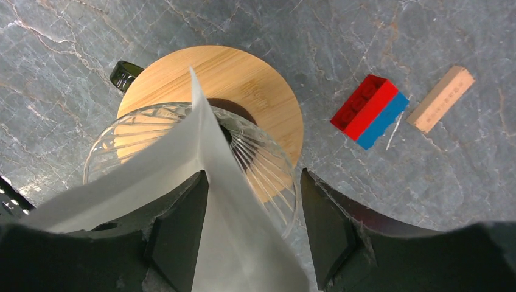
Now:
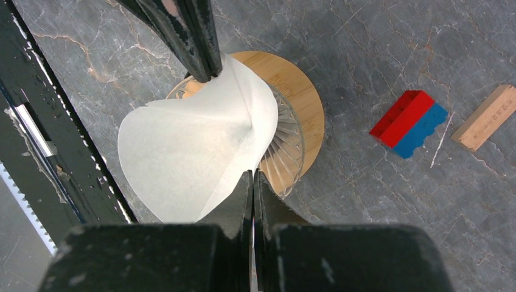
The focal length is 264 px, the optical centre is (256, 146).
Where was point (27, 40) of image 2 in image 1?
out of view
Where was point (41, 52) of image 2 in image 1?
out of view
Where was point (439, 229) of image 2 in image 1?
[388, 203]
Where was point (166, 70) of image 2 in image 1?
[74, 59]
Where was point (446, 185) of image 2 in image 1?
[398, 165]
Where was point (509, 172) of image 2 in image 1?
[450, 147]
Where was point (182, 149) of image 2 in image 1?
hidden
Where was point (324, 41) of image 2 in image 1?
[282, 17]
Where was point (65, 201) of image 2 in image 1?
out of view
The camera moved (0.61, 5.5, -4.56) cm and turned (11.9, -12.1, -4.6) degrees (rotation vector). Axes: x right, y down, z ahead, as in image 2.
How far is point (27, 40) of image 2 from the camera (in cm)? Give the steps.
Match in image 1: out of view, so can't triangulate
Depth ≈ 30.4 cm
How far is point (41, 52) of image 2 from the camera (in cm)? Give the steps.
Match in image 1: out of view, so can't triangulate
Depth ≈ 30.7 cm
